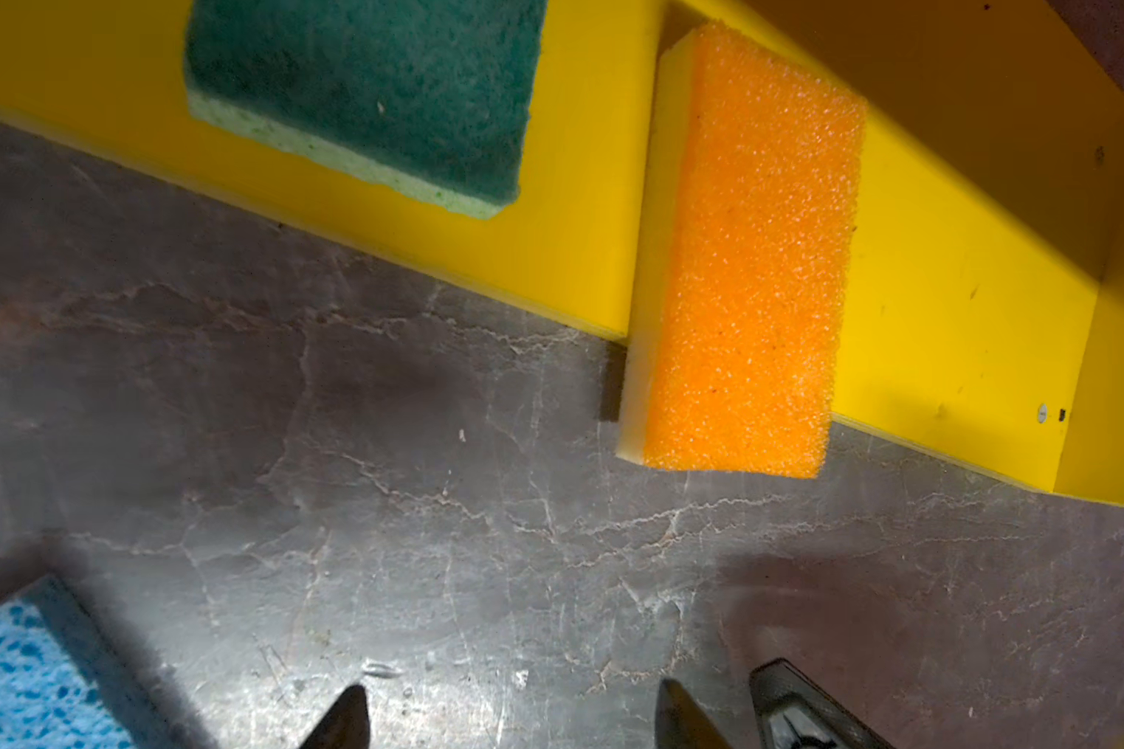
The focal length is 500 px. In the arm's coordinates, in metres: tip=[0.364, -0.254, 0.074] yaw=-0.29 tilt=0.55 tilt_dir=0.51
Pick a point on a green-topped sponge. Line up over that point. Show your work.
Green-topped sponge: at (368, 87)
Going straight down, the gripper lands at: (426, 589)
Error right in the picture ≈ -0.018 m
Error up in the picture ≈ 0.118 m
Picture right, in the arm's axes = (cos(yaw), sin(yaw)) = (cos(-0.29), sin(-0.29)) = (0.958, -0.286)
Picture up, in the arm's axes = (-sin(yaw), cos(yaw)) = (0.286, 0.958)
Move = error right · picture right + error up · picture up = -0.018 · (0.958, -0.286) + 0.118 · (0.286, 0.958) = (0.017, 0.118) m
New position = tip + move = (0.364, -0.254) + (0.017, 0.118) = (0.381, -0.136) m
Length of the move = √(0.017² + 0.118²) = 0.119 m
Already lined up (within 0.02 m)? 0.119 ≥ 0.02, so no
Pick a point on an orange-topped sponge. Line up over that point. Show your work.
Orange-topped sponge: at (748, 262)
Going straight down, the gripper lands at: (426, 589)
Error right in the picture ≈ 0.090 m
Error up in the picture ≈ 0.093 m
Picture right, in the arm's axes = (cos(yaw), sin(yaw)) = (cos(-0.29), sin(-0.29)) = (0.958, -0.286)
Picture up, in the arm's axes = (-sin(yaw), cos(yaw)) = (0.286, 0.958)
Move = error right · picture right + error up · picture up = 0.090 · (0.958, -0.286) + 0.093 · (0.286, 0.958) = (0.113, 0.063) m
New position = tip + move = (0.364, -0.254) + (0.113, 0.063) = (0.477, -0.191) m
Length of the move = √(0.113² + 0.063²) = 0.129 m
Already lined up (within 0.02 m)? 0.129 ≥ 0.02, so no
